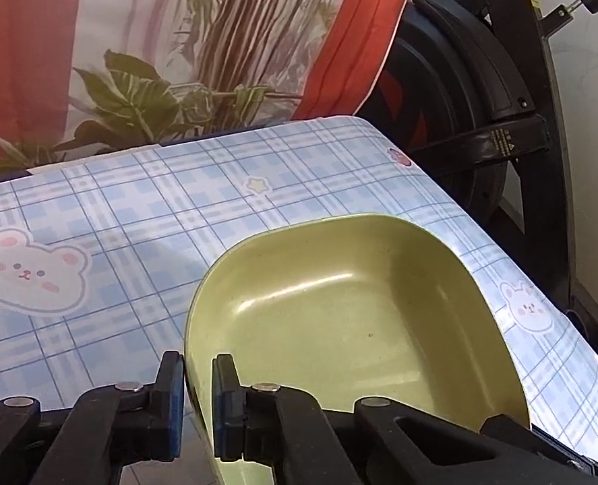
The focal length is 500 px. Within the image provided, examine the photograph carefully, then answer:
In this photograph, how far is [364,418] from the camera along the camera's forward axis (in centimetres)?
9.2

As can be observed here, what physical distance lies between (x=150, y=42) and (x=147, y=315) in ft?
0.995

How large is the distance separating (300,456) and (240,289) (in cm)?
10.9

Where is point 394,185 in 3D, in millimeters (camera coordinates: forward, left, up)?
(406, -78, 46)

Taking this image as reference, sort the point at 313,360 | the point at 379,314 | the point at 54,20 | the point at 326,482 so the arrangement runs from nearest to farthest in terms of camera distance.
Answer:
the point at 326,482
the point at 313,360
the point at 379,314
the point at 54,20

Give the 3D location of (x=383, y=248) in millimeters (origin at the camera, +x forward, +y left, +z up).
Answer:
(210, -35, -3)

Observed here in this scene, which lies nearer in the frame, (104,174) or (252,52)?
(104,174)

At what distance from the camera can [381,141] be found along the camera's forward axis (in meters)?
0.457

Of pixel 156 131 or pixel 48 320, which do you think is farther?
pixel 156 131

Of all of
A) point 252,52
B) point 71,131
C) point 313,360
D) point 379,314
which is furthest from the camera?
point 252,52

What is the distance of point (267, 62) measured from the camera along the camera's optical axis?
54.6 centimetres

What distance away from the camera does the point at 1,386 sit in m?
0.195

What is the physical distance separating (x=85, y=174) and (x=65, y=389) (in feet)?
0.493

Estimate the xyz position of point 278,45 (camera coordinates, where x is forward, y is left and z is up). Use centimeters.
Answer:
(53.1, 1.7, 21.8)

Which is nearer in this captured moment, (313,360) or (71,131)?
(313,360)

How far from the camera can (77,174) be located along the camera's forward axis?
301 millimetres

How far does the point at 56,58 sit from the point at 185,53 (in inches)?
5.35

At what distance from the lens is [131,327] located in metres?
0.242

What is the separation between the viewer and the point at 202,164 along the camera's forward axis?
1.137 feet

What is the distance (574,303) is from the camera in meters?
0.628

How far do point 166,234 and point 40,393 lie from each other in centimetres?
12.2

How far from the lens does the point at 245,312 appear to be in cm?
18.2

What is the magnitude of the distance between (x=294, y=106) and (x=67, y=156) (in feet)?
0.929
